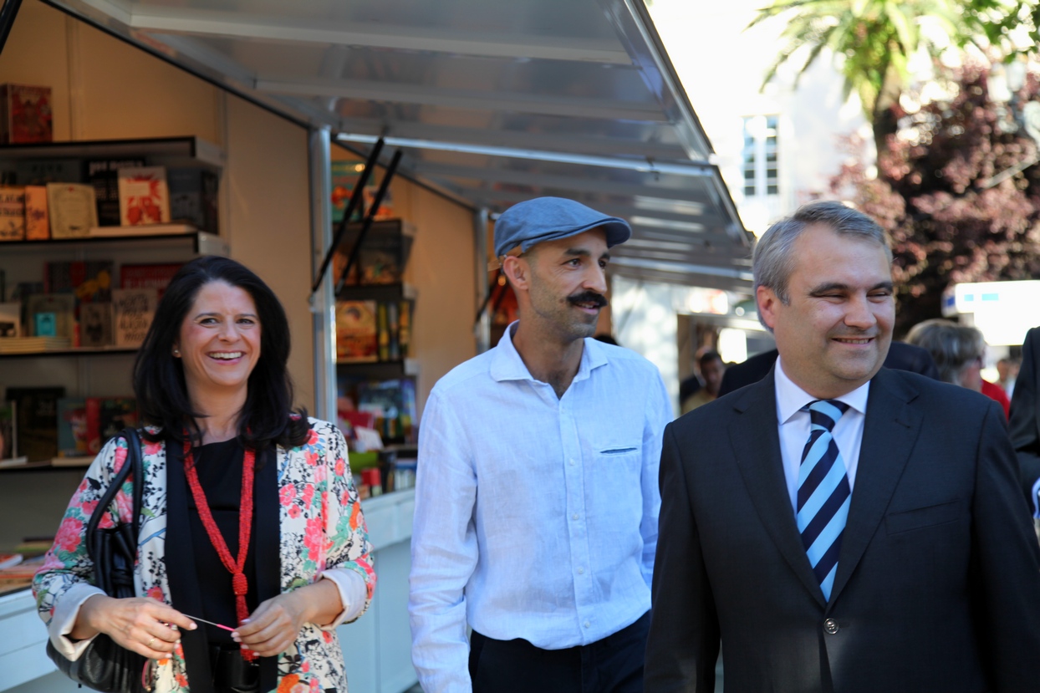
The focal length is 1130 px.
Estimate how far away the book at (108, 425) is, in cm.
621.1
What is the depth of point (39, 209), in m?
6.000
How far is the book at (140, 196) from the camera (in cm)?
594.1
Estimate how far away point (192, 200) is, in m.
5.953
